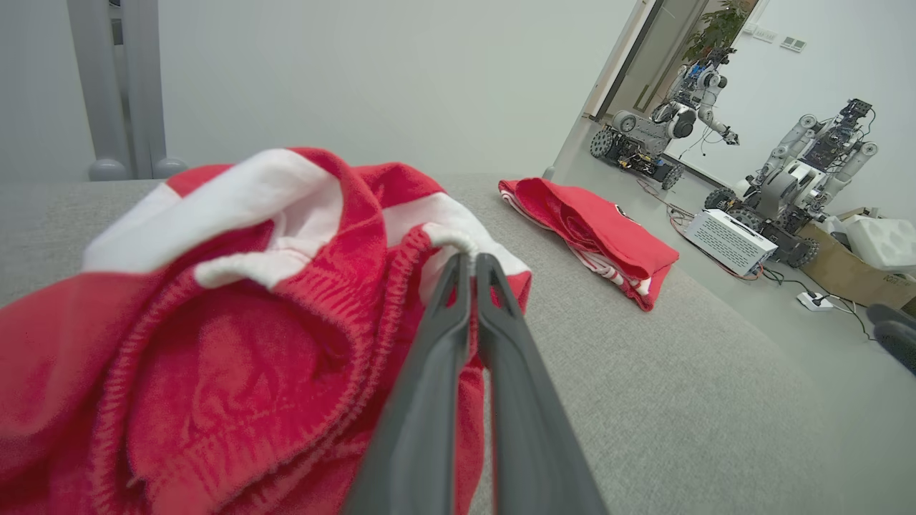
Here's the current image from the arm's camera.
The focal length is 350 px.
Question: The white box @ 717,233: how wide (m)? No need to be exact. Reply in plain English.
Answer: Maybe 0.2 metres.

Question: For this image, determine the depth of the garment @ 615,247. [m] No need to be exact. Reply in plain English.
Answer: The depth is 0.3 metres.

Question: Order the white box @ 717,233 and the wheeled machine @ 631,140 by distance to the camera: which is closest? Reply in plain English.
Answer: Looks like the white box.

